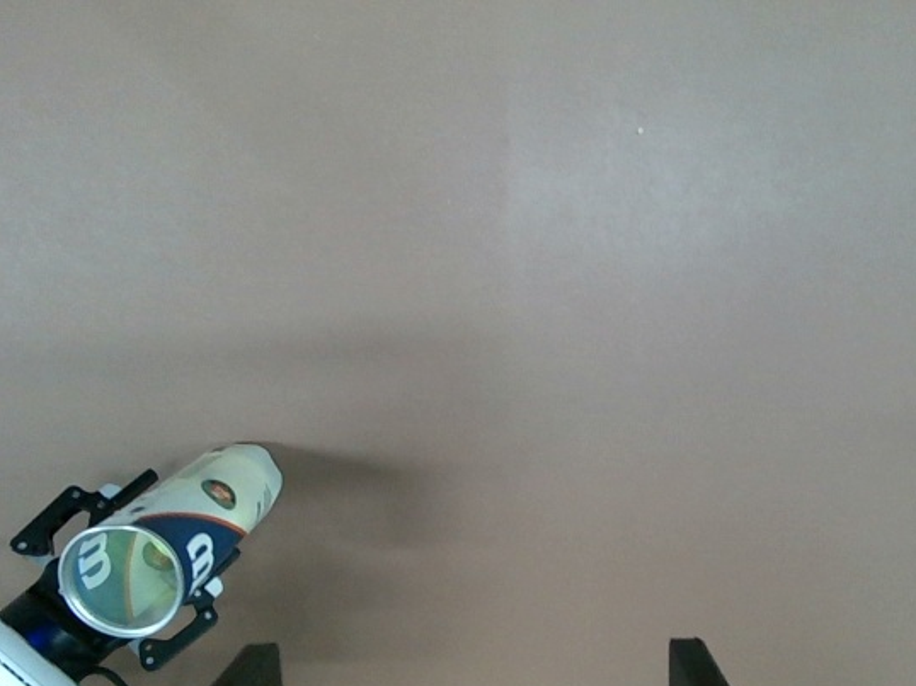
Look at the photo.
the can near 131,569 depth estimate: 45.9 centimetres
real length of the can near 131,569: 19.6 centimetres
